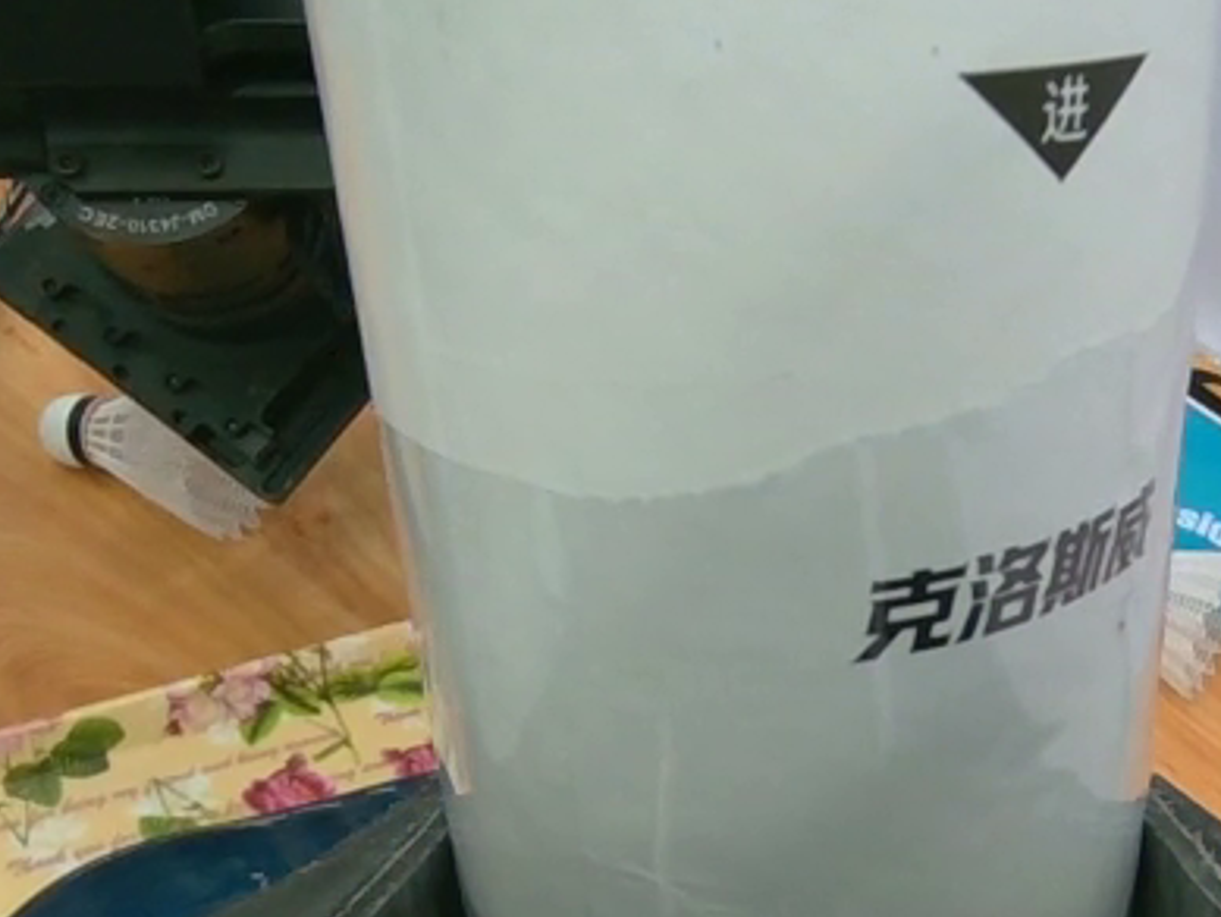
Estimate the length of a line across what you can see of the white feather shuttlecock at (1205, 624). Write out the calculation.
True size ≈ 5.8 cm
Endpoints: (1197, 690), (1216, 550)
Size in pixels = √((1216 - 1197)² + (690 - 550)²) = 141 px
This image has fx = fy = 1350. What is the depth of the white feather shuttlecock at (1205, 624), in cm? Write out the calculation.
Depth = focal length · true size / size in pixels = 1350 · 5.8 / 141 = 55.5 cm
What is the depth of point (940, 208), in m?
0.074
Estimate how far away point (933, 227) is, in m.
0.075
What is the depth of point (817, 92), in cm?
7.0
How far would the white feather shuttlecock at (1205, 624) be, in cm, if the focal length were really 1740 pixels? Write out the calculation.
Depth = focal length · true size / size in pixels = 1740 · 5.8 / 141 = 71.6 cm
